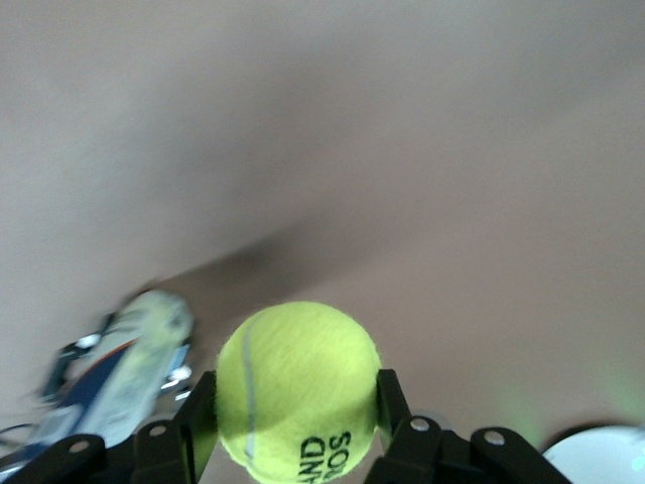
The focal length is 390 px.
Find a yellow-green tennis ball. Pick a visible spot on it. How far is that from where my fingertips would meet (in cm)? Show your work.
Where the fingertips would meet: at (299, 385), depth ~ 16.4 cm
Yellow-green tennis ball: at (296, 408), depth ~ 12.5 cm
Ahead = object depth - fingertip depth = 12.5 - 16.4 = -3.9 cm
Right of the fingertips ~ 0.2 cm
Down from the fingertips ~ -0.7 cm
Total distance = sqrt(ahead**2 + right**2 + down**2) = sqrt((-3.9)**2 + 0.2**2 + (-0.7)**2) = 4.0 cm
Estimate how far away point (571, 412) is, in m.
0.548
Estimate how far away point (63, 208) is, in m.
0.393
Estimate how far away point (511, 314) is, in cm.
45.1
